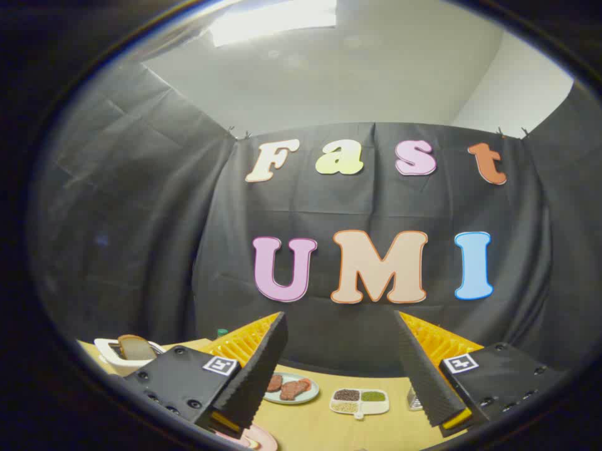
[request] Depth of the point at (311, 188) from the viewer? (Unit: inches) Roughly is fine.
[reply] Approximately 32 in
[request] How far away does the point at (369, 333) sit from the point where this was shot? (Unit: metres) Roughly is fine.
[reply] Approximately 0.58 m
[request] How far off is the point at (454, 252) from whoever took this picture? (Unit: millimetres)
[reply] Approximately 533 mm
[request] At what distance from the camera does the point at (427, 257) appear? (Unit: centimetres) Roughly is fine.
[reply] Approximately 57 cm
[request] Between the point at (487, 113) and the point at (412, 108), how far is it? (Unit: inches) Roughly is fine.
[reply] Approximately 27 in
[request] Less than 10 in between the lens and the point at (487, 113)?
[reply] Nope
